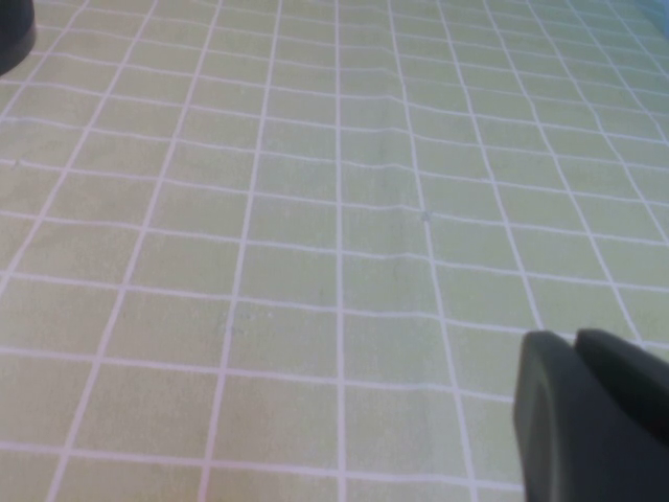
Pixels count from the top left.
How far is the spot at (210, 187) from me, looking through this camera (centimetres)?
36.4
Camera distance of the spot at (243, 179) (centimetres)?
37.4
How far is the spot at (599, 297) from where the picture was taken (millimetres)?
348
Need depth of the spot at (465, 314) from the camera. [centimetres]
32.3
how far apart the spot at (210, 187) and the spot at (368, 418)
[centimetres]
16.8
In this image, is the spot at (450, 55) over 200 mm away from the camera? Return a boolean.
True
